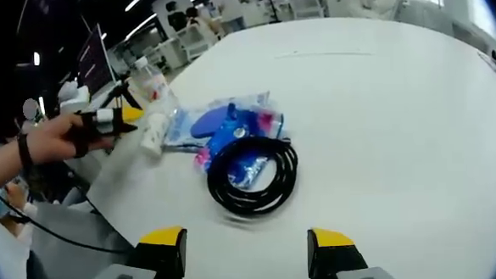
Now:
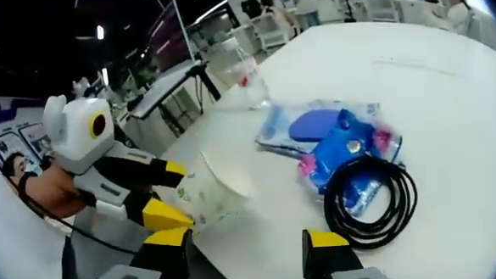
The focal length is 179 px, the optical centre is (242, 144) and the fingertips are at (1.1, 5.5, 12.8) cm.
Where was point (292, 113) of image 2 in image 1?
[195, 115]
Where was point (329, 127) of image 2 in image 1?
[221, 121]
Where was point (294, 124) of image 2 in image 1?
[195, 124]
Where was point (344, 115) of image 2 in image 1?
[233, 108]
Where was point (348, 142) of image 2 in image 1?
[236, 129]
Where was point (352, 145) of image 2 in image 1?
[238, 131]
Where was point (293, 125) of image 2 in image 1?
[194, 125]
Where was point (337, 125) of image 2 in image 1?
[227, 118]
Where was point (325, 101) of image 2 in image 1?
[222, 99]
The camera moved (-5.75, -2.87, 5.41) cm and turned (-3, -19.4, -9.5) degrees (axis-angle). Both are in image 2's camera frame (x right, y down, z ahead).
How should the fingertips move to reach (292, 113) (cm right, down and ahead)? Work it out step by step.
Match in image 1: (195, 115)
Lens distortion: too large to triangulate
Depth by eye ≈ 33.2 cm
Right of the camera ≈ 9.7 cm
Down from the camera ≈ -6.1 cm
Offset = (right, down, depth) - fingertips = (9.7, -6.1, 33.2) - (1.1, 5.5, 12.8) = (8.6, -11.6, 20.4) cm
Would closing now pinch that exact spot? no
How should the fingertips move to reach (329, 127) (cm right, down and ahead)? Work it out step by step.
Match in image 1: (221, 121)
Lens distortion: too large to triangulate
Depth by eye ≈ 26.0 cm
Right of the camera ≈ 13.7 cm
Down from the camera ≈ -2.8 cm
Offset = (right, down, depth) - fingertips = (13.7, -2.8, 26.0) - (1.1, 5.5, 12.8) = (12.6, -8.3, 13.2) cm
Would closing now pinch that exact spot? no
